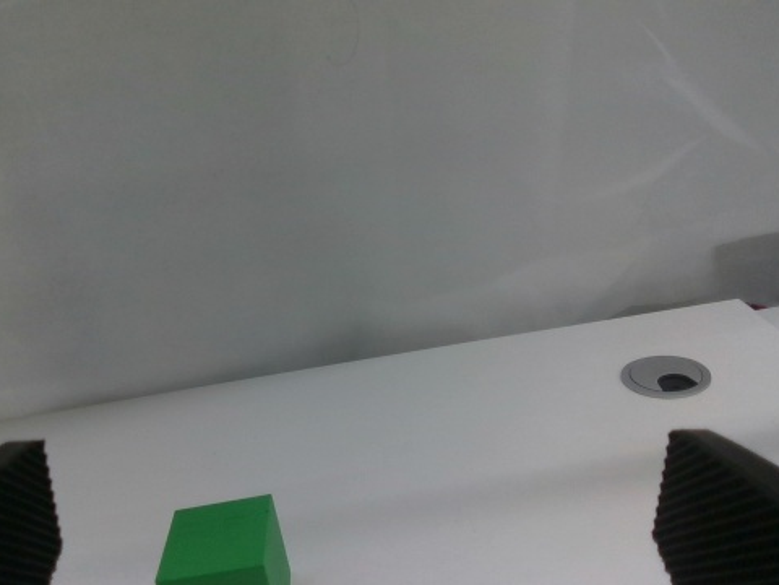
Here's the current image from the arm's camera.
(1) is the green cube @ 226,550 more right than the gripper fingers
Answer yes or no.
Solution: No
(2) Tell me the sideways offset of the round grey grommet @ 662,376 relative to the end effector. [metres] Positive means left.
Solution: -0.22
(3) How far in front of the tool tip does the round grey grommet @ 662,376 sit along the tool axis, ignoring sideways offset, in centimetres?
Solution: 36
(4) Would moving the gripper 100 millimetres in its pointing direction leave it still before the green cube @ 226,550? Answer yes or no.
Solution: Yes
